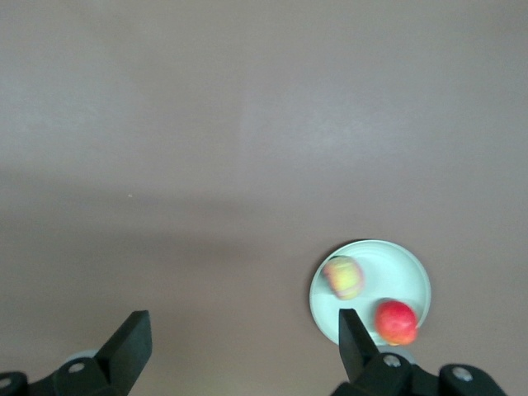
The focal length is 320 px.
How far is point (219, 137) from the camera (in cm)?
60.3
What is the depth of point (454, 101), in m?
0.575
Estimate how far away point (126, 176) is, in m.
0.620
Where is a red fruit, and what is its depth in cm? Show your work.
Pixel: (394, 321)
Edges: (396, 300), (396, 344)
Size in the image = 344 - 300 = 44 px
Real size ≈ 7.5 cm
Distance from the camera = focal length * real size / size in the image = 320 * 7.5 / 44 = 54.5 cm
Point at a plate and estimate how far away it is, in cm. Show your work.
Pixel: (394, 274)
Edges: (309, 292), (430, 292)
Size in the image = 430 - 309 = 121 px
Real size ≈ 22.9 cm
Distance from the camera = focal length * real size / size in the image = 320 * 22.9 / 121 = 60.6 cm
